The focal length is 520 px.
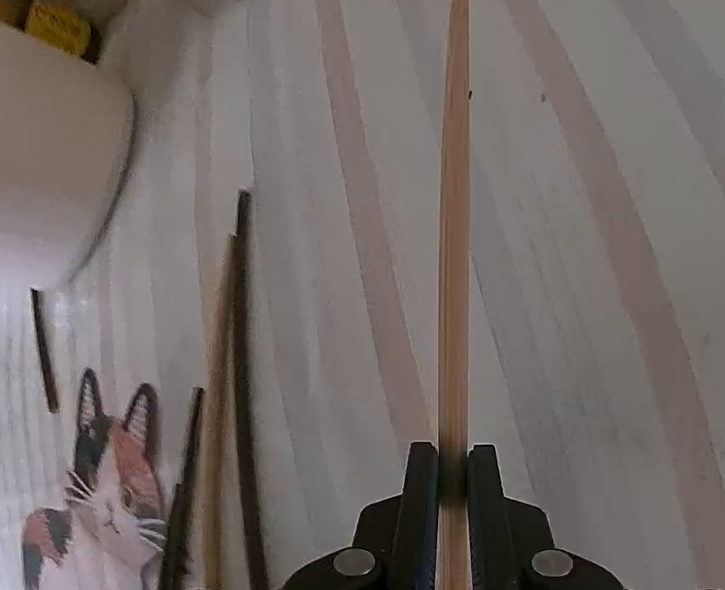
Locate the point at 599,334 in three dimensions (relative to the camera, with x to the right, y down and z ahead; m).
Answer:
(0.070, 0.011, 0.143)

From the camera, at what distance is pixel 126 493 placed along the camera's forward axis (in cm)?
25.5

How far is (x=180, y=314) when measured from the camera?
0.250 metres

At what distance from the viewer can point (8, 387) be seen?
0.381 metres

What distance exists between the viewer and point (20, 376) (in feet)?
1.192

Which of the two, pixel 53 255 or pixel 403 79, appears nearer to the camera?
pixel 403 79

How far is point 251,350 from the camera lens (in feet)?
0.713

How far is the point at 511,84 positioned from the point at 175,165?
0.630 ft

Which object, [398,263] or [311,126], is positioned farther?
[311,126]

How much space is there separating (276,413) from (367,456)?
4.6 cm

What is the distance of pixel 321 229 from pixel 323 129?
0.047 meters

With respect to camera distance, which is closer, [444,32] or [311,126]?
[444,32]

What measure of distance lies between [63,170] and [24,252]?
0.193 ft

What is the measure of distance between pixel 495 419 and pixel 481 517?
0.239 feet

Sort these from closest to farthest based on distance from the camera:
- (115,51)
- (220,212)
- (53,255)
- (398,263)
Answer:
(398,263) < (220,212) < (53,255) < (115,51)

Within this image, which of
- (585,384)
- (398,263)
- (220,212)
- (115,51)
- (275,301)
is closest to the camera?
(585,384)

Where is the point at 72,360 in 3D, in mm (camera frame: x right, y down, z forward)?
(-196, 40, 311)

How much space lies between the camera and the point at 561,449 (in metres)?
0.142

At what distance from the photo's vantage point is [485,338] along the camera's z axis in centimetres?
16.3

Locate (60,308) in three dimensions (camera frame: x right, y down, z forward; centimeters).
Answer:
(-22.0, 0.6, 33.3)

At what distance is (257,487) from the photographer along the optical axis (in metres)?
0.203

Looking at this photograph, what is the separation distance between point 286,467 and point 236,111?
0.584 feet

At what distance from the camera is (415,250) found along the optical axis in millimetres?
183
